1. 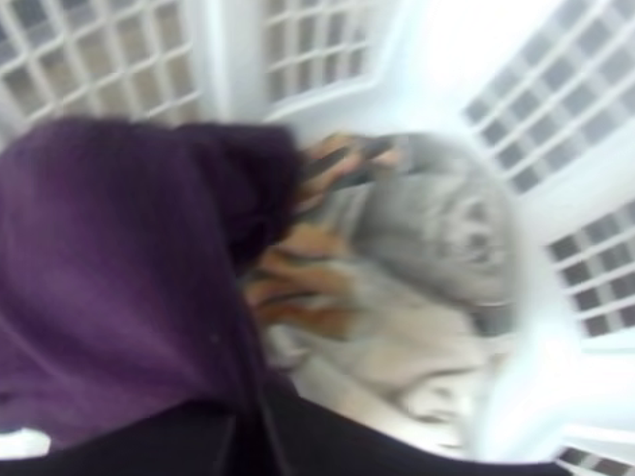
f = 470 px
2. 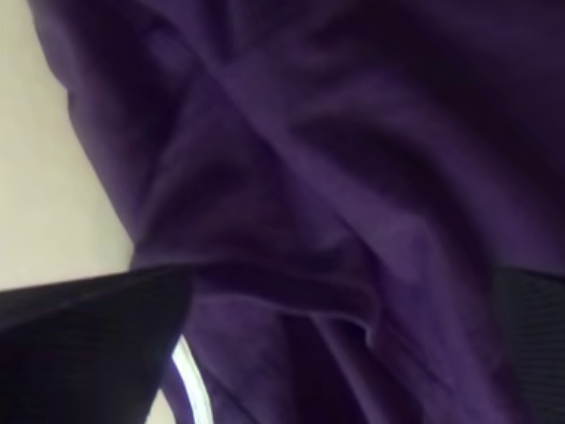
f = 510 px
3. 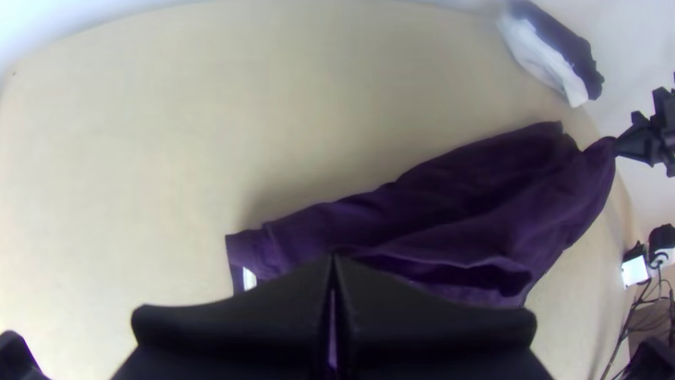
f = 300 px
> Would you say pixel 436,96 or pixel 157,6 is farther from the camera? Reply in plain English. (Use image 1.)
In terms of distance to the camera, between pixel 436,96 and pixel 157,6 the larger belongs to pixel 436,96.
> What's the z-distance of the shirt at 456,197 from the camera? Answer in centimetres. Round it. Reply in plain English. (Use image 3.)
The distance between the lens and the shirt at 456,197 is 24 centimetres.
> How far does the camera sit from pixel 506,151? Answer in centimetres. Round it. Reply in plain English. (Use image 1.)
In camera coordinates, pixel 506,151 has a depth of 32 centimetres.
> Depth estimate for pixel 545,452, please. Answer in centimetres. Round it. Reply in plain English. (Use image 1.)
Measured from the camera, pixel 545,452 is 27 centimetres away.
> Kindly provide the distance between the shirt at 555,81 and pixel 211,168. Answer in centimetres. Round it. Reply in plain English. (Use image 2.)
A straight line from the shirt at 555,81 to pixel 211,168 would be 18 centimetres long.
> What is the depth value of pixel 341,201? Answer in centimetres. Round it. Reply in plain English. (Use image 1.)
Pixel 341,201 has a depth from the camera of 26 centimetres.
